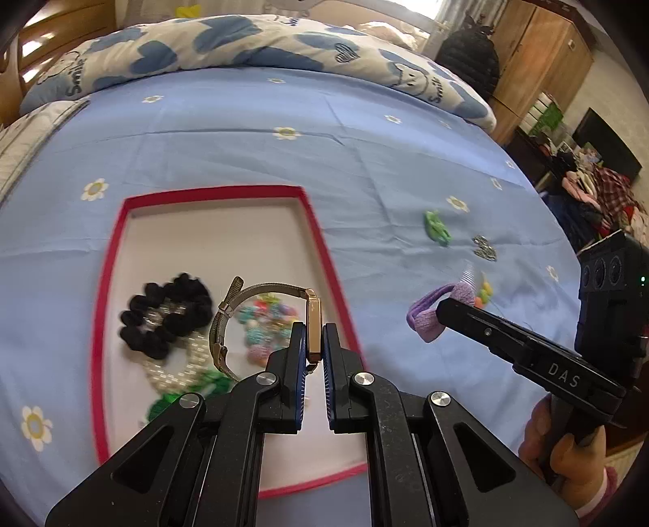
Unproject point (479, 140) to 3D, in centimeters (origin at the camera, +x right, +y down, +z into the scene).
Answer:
(64.9, -49.8, 72.8)

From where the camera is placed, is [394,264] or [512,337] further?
[394,264]

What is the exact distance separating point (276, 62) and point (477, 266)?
2.458 feet

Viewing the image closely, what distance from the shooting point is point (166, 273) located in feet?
0.691

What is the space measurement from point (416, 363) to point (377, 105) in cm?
66.2

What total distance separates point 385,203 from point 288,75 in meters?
0.550

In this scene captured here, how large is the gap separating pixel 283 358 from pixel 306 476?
0.434 ft

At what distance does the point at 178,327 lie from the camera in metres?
0.167

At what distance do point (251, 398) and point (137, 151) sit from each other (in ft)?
1.328

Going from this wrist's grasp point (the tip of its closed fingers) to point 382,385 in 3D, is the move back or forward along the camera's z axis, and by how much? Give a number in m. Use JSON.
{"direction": "back", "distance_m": 0.056}

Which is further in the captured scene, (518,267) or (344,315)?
(518,267)

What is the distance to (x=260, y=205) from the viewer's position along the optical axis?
0.281 metres

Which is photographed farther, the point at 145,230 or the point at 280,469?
the point at 145,230

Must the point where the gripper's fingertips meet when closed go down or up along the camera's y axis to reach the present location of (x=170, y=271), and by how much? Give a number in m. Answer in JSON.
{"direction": "up", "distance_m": 0.031}

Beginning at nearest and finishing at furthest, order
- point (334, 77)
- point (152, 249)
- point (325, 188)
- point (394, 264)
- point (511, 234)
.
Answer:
point (152, 249)
point (394, 264)
point (325, 188)
point (511, 234)
point (334, 77)

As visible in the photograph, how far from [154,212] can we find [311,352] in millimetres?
246

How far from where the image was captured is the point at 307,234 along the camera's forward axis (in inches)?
10.63

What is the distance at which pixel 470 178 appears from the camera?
491 millimetres

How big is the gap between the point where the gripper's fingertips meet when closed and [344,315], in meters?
0.080

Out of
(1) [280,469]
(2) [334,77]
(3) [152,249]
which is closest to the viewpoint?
(1) [280,469]

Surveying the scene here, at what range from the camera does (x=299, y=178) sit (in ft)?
1.070

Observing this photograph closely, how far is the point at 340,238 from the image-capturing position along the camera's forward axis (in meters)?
0.286

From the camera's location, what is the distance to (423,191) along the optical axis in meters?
0.389

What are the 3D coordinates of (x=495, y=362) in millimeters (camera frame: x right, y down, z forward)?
(227, 118, 236)

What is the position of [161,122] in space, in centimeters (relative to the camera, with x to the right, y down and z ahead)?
(-27.7, -26.4, 33.9)

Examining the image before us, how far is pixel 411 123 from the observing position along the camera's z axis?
58.0cm

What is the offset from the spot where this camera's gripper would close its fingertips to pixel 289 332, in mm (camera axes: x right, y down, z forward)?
(-19, 19, 70)
